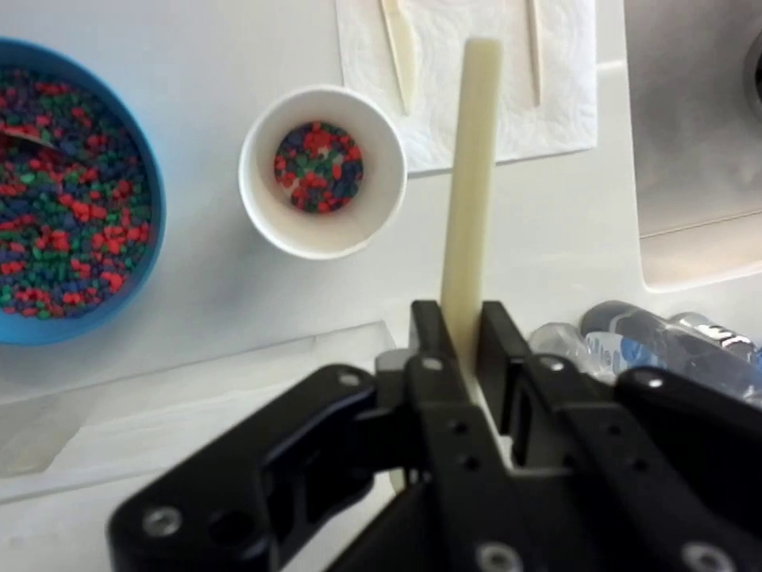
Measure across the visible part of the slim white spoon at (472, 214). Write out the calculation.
Actual size ≈ 1.0 cm
Edges: (448, 212), (488, 216)
Apparent size = √((488 - 448)² + (216 - 212)²) = 40 px
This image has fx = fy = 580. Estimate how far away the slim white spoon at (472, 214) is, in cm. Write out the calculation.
Depth = focal length · actual size / apparent size = 580 · 1.0 / 40 = 14.5 cm
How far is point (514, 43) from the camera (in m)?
0.41
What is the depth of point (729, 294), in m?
0.47
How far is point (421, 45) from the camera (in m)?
0.40
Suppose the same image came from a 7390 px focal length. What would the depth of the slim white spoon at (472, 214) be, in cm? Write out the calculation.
Depth = focal length · actual size / apparent size = 7390 · 1.0 / 40 = 184.8 cm
